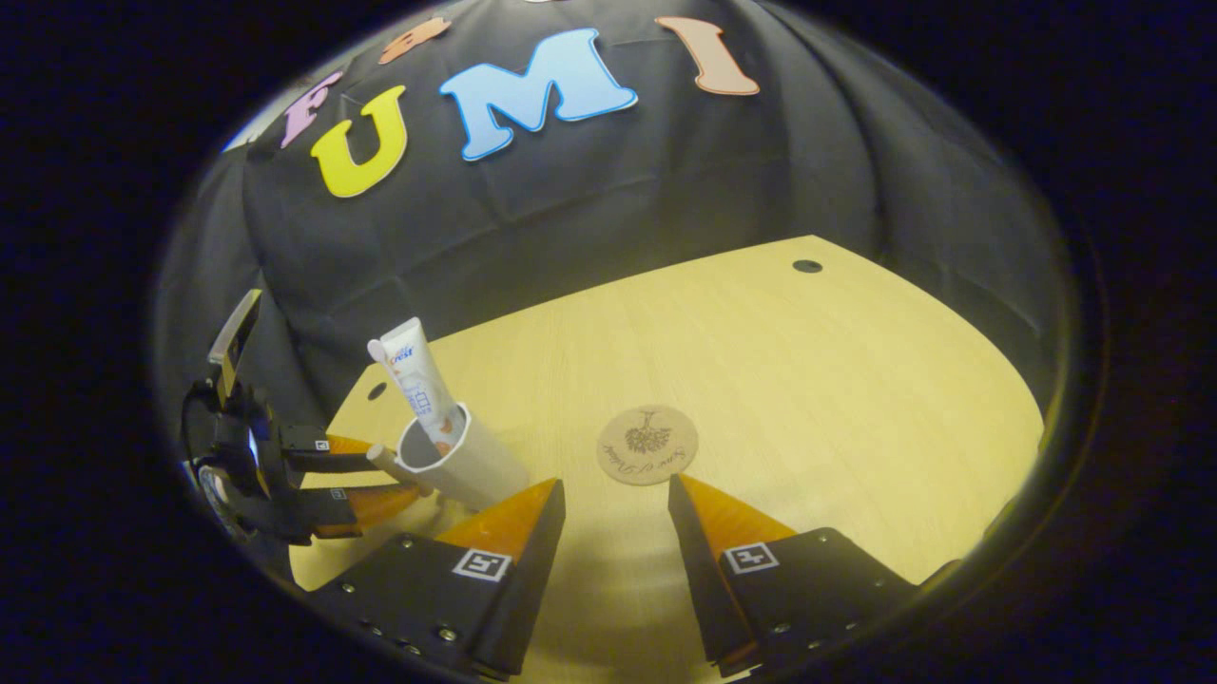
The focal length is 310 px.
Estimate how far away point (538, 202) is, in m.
0.508
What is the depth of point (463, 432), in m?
0.214
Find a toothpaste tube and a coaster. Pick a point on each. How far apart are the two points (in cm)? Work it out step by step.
Toothpaste tube: pixel (399, 350), depth: about 18.1 cm
Coaster: pixel (648, 438), depth: about 27.8 cm
Gap across the image: about 20.0 cm
Depth gap = 27.8 - 18.1 = 9.7 cm
Straight-line distance = sqrt(gap across the image^2 + depth gap^2) = sqrt(20.0^2 + 9.7^2) = 22.2 cm
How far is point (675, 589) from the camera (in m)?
0.160
